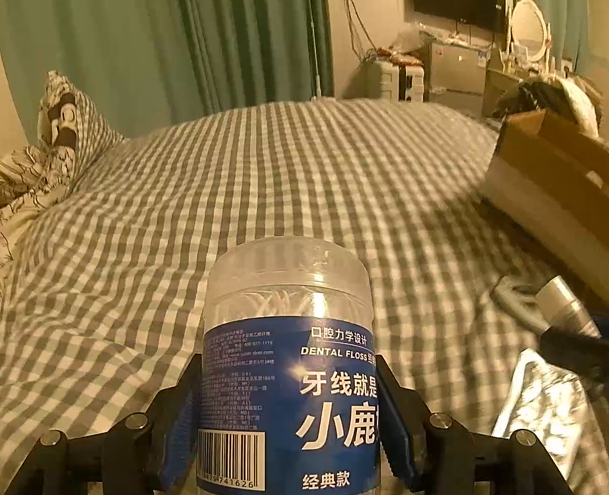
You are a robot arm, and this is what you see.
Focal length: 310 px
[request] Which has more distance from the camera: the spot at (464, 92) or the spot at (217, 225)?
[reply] The more distant is the spot at (464, 92).
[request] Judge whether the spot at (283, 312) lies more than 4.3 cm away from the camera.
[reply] yep
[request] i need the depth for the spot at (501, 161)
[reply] It's 24.6 cm away.
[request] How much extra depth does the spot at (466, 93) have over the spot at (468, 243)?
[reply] About 127.1 cm further away.
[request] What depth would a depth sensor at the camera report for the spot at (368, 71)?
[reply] Around 175.3 cm.
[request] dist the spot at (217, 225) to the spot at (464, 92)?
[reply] Just about 187.1 cm.
